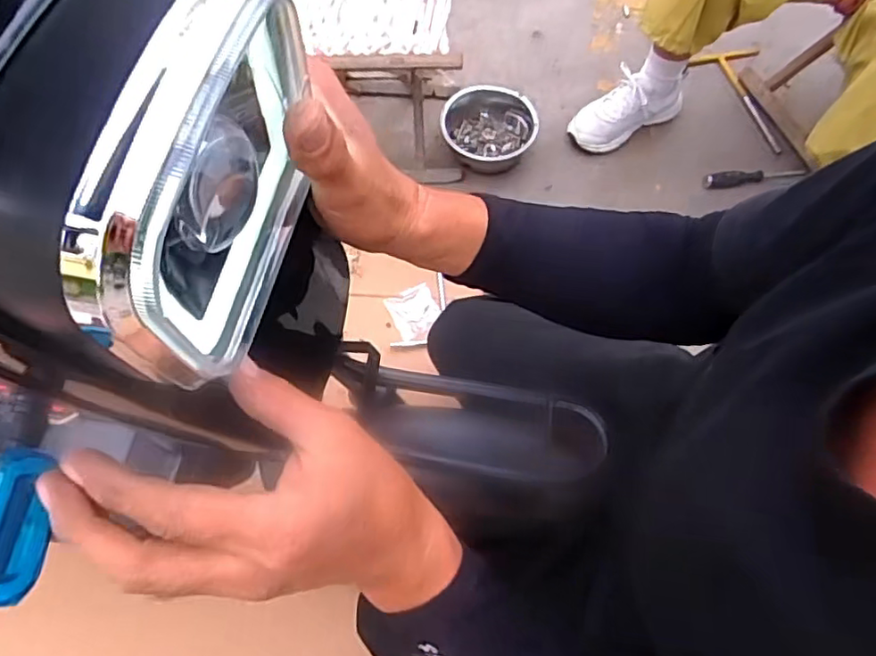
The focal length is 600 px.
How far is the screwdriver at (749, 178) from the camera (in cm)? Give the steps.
Edge pixels: (702, 182), (807, 173)
Real size parallel to the image plane ≈ 20.5 cm
Size in the image = √((807 − 702)² + (182 − 173)²) = 105 px
Distance = focal length × real size ÷ size in the image = 600 × 20.5 ÷ 105 = 117.1 cm
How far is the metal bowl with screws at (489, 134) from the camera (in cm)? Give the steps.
Edge pixels: (439, 126), (539, 126)
Real size parallel to the image plane ≈ 19.4 cm
Size in the image = 539 − 439 = 100 px
Distance = focal length × real size ÷ size in the image = 600 × 19.4 ÷ 100 = 116.4 cm
